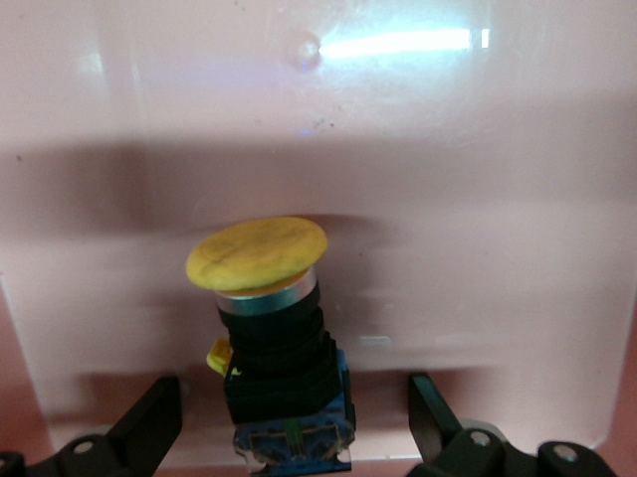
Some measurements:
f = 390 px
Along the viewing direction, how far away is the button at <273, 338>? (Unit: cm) 10.7 centimeters
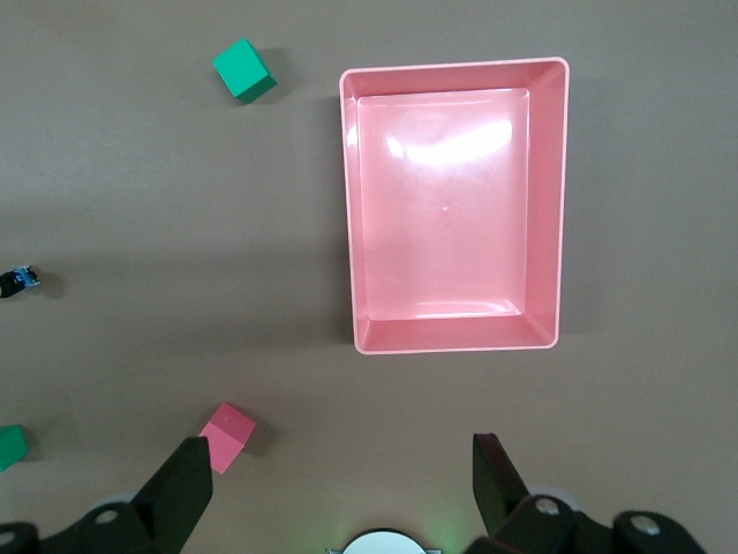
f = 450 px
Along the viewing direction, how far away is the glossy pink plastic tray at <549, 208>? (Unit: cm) 52.4 centimeters
